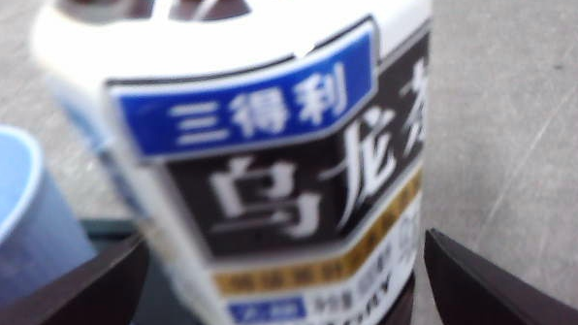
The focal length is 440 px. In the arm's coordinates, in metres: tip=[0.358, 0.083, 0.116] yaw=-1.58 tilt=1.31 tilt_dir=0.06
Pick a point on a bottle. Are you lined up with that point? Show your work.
Bottle: pixel (234, 53)
Where the gripper would land if it went straight down: below the image
Gap right in the image ≈ 0.009 m
Gap up in the image ≈ -0.032 m, after correcting for the viewing angle (in raw pixels, the point is above the landing spot)
Image right, in the arm's axes = (cos(yaw), sin(yaw)) = (cos(-1.58), sin(-1.58)) = (-0.009, -1.000)
Image up, in the arm's axes = (-sin(yaw), cos(yaw)) = (1.000, -0.009)
Move = gap right × image right + gap up × image up = 0.009 × (-0.009, -1.000) + (-0.032) × (1.000, -0.009) = (-0.032, -0.009) m
New position = tip + move = (0.358, 0.083) + (-0.032, -0.009) = (0.326, 0.074) m
Distance to move = √((-0.032)² + (-0.009)²) = 0.033 m
Lined up (within 0.02 m)? 0.033 ≥ 0.02, so no
